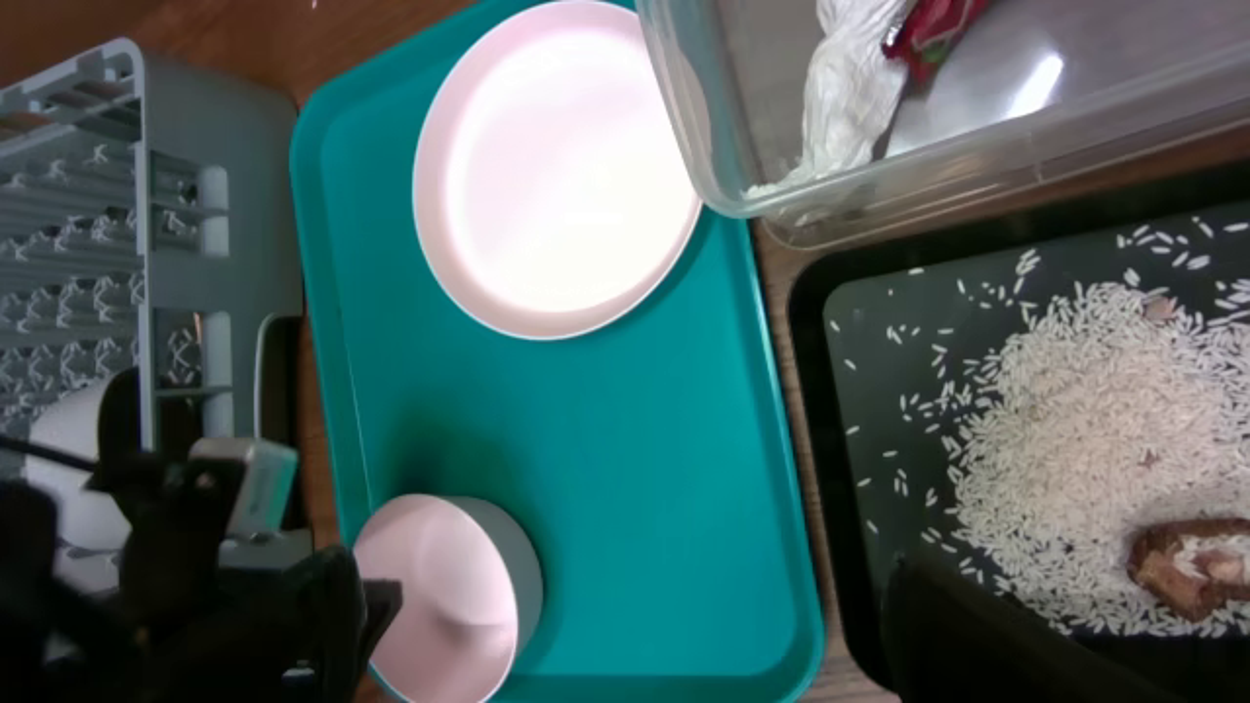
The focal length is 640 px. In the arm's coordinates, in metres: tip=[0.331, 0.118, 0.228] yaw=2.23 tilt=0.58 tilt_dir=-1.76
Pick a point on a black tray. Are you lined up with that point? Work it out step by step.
Black tray: at (1186, 664)
Where the gripper would land: (811, 422)
Gap right in the image ≈ 0.143 m
Gap up in the image ≈ -0.087 m
Image right, in the arm's axes = (cos(yaw), sin(yaw)) = (cos(2.23), sin(2.23)) = (-0.612, 0.790)
Image up, in the arm's axes = (-sin(yaw), cos(yaw)) = (-0.790, -0.612)
Move = gap right * image right + gap up * image up = 0.143 * (-0.612, 0.790) + (-0.087) * (-0.790, -0.612) = (-0.019, 0.166) m
New position = tip + move = (0.331, 0.118) + (-0.019, 0.166) = (0.312, 0.284) m
Distance to move = sqrt((-0.019)^2 + 0.166^2) = 0.167 m
Lined up (within 0.02 m)? 0.167 >= 0.02, so no
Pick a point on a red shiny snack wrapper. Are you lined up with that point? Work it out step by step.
Red shiny snack wrapper: at (918, 40)
Where the gripper would land: (811, 422)
Gap right in the image ≈ 0.045 m
Gap up in the image ≈ 0.163 m
Image right, in the arm's axes = (cos(yaw), sin(yaw)) = (cos(2.23), sin(2.23)) = (-0.612, 0.790)
Image up, in the arm's axes = (-sin(yaw), cos(yaw)) = (-0.790, -0.612)
Move = gap right * image right + gap up * image up = 0.045 * (-0.612, 0.790) + 0.163 * (-0.790, -0.612) = (-0.156, -0.064) m
New position = tip + move = (0.331, 0.118) + (-0.156, -0.064) = (0.175, 0.054) m
Distance to move = sqrt((-0.156)^2 + (-0.064)^2) = 0.169 m
Lined up (within 0.02 m)? 0.169 >= 0.02, so no
